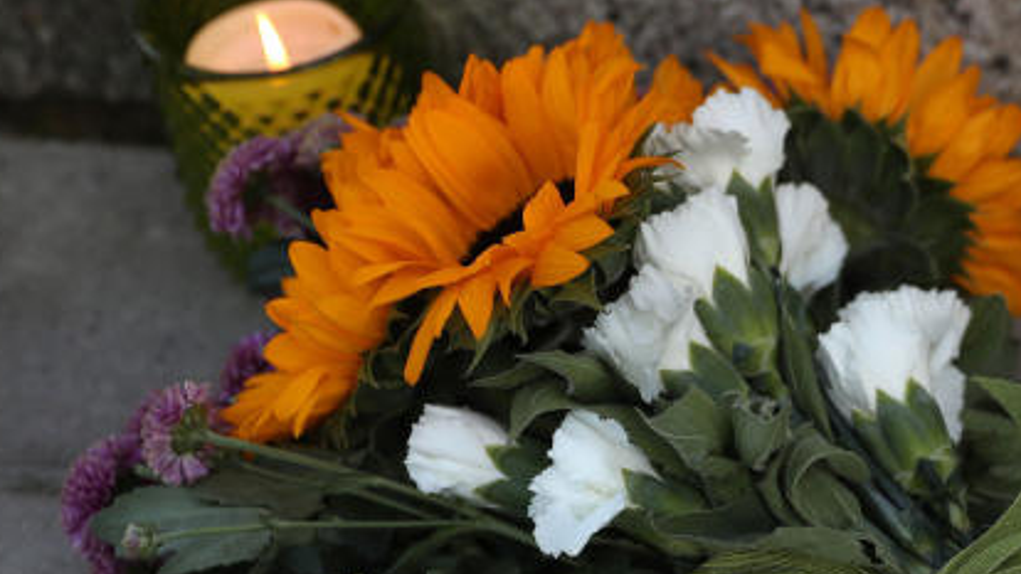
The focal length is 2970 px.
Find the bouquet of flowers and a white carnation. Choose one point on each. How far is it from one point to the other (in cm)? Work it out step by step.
Bouquet of flowers: pixel (755, 516), depth ≈ 77.4 cm
White carnation: pixel (898, 351), depth ≈ 77.3 cm
Gap across the image ≈ 5.7 cm
Depth gap = 77.4 - 77.3 = 0.1 cm
Distance = √(gap across the image² + depth gap²) = √(5.7² + 0.1²) = 5.7 cm
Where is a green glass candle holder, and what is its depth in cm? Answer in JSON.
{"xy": [297, 87], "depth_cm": 96.5}
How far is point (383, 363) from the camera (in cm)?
78.6
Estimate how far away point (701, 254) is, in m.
0.771
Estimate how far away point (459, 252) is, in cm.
77.1
